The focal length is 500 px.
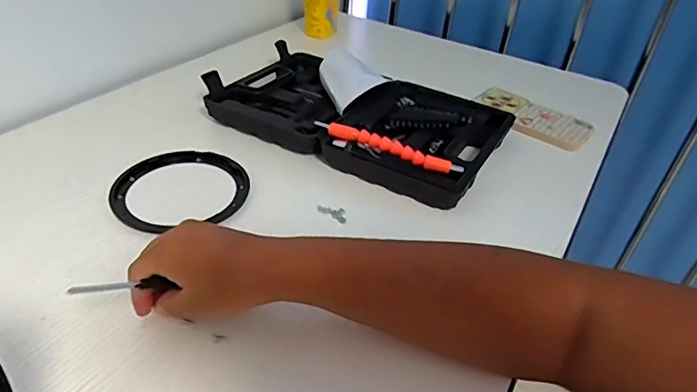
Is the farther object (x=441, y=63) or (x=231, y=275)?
(x=441, y=63)

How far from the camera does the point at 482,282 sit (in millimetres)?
332

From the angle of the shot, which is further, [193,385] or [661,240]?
[661,240]

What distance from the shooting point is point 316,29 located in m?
0.920

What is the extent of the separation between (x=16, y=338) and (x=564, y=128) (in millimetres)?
639

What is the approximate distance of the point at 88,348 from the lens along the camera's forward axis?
1.176ft

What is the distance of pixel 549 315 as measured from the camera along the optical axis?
31.8 cm

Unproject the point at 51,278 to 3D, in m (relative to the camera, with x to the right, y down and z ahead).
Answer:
(-0.244, 0.068, 0.410)

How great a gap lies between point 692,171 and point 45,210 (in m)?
1.047

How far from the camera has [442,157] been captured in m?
0.543

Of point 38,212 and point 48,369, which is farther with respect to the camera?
point 38,212

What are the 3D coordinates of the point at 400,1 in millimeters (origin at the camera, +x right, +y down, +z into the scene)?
(119, -445, 1135)

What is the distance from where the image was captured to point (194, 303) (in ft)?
1.131

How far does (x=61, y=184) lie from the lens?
52.1 cm

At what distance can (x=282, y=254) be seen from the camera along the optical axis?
33.8 cm

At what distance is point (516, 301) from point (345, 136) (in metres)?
0.289

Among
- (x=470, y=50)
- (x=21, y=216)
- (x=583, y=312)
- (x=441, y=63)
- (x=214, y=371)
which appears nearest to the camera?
(x=583, y=312)

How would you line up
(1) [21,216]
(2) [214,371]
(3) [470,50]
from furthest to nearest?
(3) [470,50] → (1) [21,216] → (2) [214,371]

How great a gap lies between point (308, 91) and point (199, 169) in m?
0.214

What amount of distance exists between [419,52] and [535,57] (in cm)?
56.7

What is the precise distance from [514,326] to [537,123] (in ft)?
1.391

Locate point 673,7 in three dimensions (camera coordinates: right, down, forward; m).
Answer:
(0.473, -0.274, 0.724)

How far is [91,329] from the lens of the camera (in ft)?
1.217
